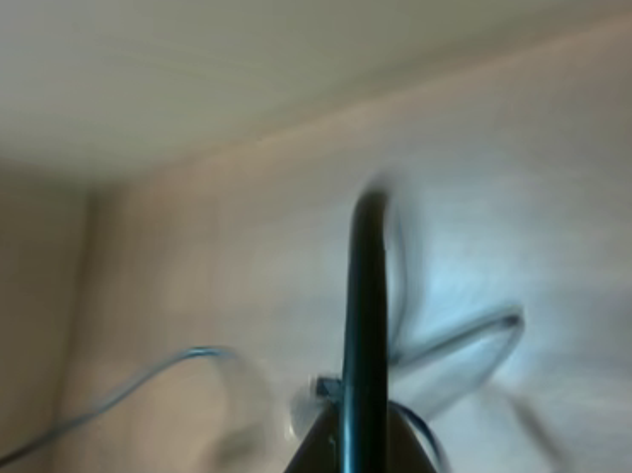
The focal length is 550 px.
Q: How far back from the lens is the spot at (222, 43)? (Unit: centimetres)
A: 44.7
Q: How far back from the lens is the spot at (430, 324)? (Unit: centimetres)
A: 41.5
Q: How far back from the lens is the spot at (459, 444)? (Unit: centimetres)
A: 37.7
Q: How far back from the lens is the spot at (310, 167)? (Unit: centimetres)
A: 55.8
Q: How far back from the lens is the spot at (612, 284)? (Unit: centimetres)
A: 31.9
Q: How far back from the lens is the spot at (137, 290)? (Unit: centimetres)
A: 79.8
